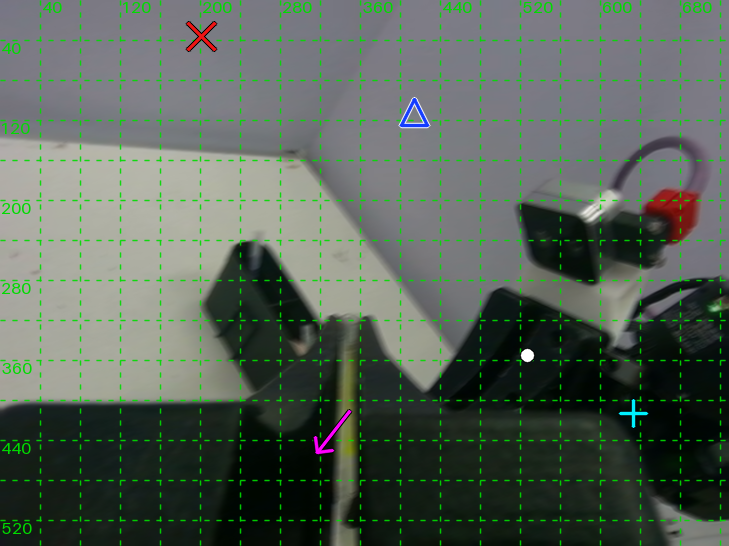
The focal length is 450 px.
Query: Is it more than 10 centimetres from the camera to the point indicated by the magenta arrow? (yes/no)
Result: no
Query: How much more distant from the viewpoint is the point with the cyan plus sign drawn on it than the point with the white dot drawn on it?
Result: ~3.7 centimetres
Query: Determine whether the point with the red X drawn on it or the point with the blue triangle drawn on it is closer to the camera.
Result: the point with the red X drawn on it
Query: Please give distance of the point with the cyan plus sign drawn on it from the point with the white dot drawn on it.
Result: ~8.7 centimetres
